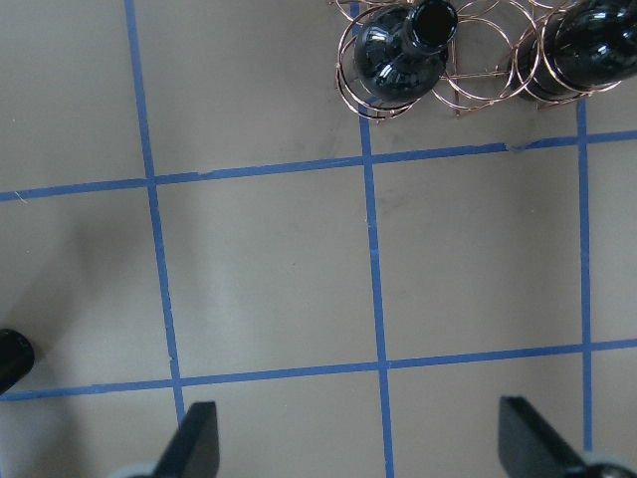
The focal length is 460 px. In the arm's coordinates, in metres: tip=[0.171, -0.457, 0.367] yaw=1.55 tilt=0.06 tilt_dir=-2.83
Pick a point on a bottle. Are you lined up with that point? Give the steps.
Bottle: pixel (416, 30)
Spot straight below the gripper: (338, 270)
Offset right in the picture ≈ 0.042 m
Offset up in the picture ≈ 0.167 m
Picture right, in the arm's axes = (cos(yaw), sin(yaw)) = (cos(1.55), sin(1.55)) = (0.021, 1.000)
Picture up, in the arm's axes = (-sin(yaw), cos(yaw)) = (-1.000, 0.021)
Move = offset right × picture right + offset up × picture up = 0.042 × (0.021, 1.000) + 0.167 × (-1.000, 0.021) = (-0.166, 0.046) m
Goal = tip + move = (0.171, -0.457) + (-0.166, 0.046) = (0.005, -0.411) m
Length of the move = √((-0.166)² + 0.046²) = 0.172 m
Lined up (within 0.02 m)? 0.172 ≥ 0.02, so no
